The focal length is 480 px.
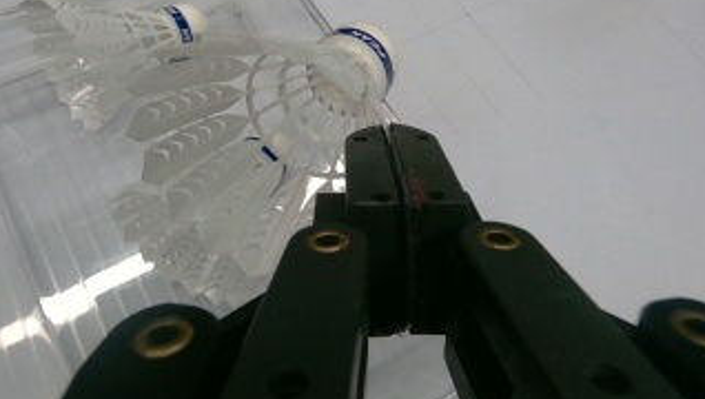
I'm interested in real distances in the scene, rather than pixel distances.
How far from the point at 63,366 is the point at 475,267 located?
0.199 meters

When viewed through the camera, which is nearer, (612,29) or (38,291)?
(38,291)

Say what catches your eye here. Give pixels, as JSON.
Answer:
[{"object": "held shuttlecock", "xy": [225, 107]}]

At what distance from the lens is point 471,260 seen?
0.244 feet

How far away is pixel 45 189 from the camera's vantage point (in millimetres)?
232

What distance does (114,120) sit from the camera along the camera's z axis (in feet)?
0.819

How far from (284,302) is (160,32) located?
213 millimetres

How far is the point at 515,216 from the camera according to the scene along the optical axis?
0.251 m

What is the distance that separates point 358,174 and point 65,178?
194mm

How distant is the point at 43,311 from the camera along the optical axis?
0.688ft

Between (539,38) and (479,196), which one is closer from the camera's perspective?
(479,196)

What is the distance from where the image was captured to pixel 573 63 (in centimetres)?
29.8

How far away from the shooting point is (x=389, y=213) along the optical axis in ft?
0.291

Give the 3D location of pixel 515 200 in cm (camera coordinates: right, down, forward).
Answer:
(8.7, 0.1, 25.5)

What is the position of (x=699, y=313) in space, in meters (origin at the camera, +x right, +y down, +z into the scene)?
(0.046, 0.015, 0.063)

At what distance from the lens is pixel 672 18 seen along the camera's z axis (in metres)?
0.324

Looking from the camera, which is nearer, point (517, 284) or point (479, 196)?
point (517, 284)

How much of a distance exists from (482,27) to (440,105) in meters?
0.069
